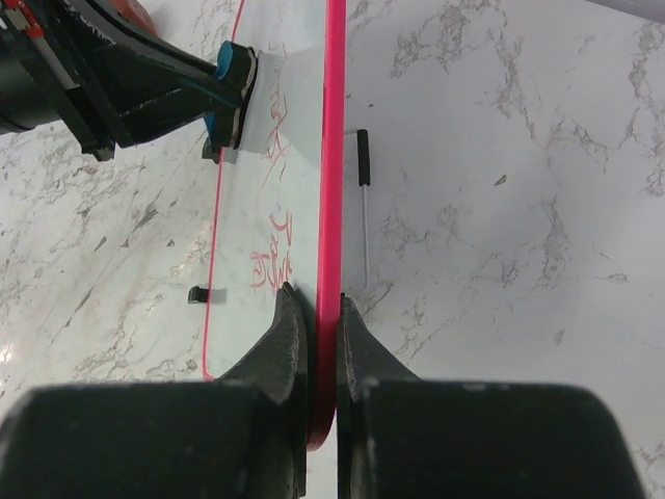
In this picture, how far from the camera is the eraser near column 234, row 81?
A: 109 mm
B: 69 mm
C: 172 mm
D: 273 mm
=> D
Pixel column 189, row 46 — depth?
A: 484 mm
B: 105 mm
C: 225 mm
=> A
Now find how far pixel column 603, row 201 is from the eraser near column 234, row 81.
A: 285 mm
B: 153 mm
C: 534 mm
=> A
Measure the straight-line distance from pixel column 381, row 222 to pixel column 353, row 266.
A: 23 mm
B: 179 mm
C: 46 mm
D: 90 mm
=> C
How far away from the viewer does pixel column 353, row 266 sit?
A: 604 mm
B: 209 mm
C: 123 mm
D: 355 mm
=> D
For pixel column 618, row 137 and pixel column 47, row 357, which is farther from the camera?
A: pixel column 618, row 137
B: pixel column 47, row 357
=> B
